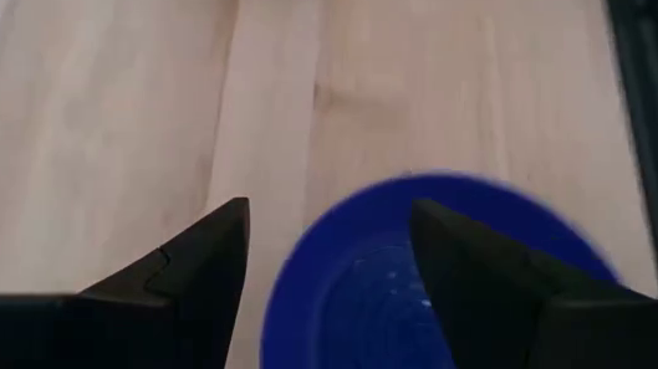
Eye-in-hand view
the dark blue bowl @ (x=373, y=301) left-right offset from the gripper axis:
1 in right.
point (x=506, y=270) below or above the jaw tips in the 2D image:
Below.
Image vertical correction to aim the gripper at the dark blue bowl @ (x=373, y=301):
Down.
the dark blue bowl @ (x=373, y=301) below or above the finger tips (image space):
Below.
